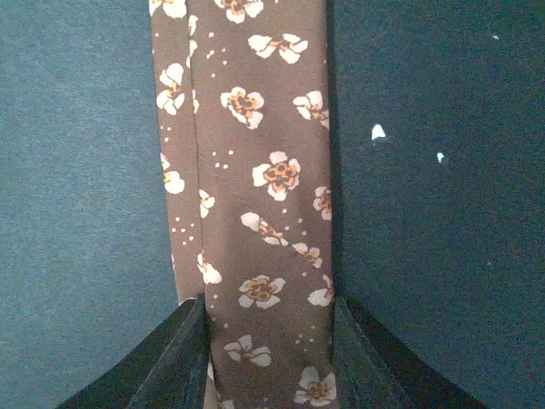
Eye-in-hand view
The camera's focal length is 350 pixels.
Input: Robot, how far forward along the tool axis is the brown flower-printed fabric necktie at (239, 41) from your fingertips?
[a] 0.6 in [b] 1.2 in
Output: [a]
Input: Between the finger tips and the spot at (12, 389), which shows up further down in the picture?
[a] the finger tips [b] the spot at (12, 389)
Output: [b]
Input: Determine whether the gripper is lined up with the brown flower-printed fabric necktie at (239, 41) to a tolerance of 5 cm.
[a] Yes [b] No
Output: [b]
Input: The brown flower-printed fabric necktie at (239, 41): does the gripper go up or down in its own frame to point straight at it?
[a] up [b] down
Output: [a]
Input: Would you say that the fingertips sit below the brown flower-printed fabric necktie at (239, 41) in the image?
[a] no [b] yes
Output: [b]
